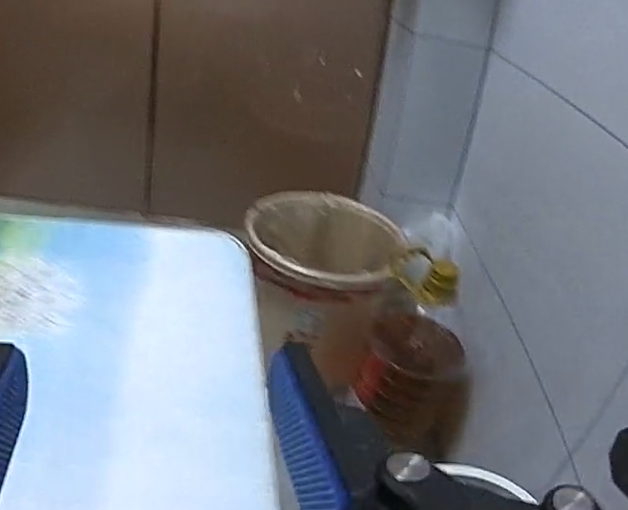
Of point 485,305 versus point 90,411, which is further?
point 485,305

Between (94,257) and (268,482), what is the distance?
0.837 ft

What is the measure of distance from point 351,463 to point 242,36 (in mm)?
1094

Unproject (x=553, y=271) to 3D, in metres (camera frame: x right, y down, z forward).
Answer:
(0.310, 0.026, 0.708)

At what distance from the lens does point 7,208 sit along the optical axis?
1.230 meters

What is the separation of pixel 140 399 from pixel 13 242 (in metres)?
0.212

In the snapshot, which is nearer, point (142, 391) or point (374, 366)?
point (142, 391)

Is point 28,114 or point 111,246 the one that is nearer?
point 111,246

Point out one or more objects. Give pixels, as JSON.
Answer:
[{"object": "bin", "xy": [491, 490]}]

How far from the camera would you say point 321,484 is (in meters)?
0.086

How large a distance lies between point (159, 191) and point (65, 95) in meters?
0.292

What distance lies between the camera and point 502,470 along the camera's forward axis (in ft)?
2.417

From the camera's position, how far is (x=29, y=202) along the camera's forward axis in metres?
1.228

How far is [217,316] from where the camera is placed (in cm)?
44.0

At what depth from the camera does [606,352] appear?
0.568 metres

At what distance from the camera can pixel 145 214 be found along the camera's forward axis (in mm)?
1265

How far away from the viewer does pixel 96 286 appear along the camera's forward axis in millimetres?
438

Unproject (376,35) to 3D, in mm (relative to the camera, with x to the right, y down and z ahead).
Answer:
(139, -420, 1094)
